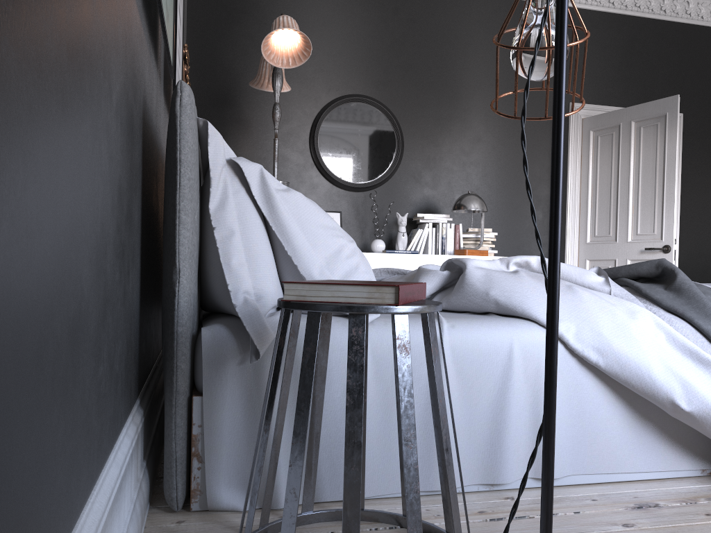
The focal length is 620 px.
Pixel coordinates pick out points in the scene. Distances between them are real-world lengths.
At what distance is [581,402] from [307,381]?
48.6 inches

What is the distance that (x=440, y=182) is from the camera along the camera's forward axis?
6110 mm

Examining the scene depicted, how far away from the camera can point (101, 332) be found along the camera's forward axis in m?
1.20

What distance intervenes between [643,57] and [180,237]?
6.43 meters

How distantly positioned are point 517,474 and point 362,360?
1.07 m

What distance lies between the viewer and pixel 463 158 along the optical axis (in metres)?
6.16

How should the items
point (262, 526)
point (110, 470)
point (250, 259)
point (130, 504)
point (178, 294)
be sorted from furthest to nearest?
1. point (250, 259)
2. point (178, 294)
3. point (262, 526)
4. point (130, 504)
5. point (110, 470)

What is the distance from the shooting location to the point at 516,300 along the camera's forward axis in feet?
7.22

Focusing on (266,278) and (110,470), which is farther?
(266,278)

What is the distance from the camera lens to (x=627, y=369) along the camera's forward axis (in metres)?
2.09

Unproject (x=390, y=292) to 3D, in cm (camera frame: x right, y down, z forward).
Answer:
(8, 3, 133)

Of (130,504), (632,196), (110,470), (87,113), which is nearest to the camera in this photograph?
(87,113)

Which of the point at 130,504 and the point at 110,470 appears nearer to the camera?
the point at 110,470

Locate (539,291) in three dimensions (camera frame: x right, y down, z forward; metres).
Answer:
(0.67, 0.05, 2.25)

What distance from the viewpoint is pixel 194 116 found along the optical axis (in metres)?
1.87

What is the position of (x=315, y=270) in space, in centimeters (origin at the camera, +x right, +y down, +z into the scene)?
(-13, -3, 208)

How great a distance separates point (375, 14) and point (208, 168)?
14.8 ft

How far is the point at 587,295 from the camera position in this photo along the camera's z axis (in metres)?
2.25

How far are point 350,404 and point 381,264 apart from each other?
403cm

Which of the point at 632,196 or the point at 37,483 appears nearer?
the point at 37,483

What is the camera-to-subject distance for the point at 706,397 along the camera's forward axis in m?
2.02

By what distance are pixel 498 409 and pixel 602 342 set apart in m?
0.43

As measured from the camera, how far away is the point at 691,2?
668 centimetres
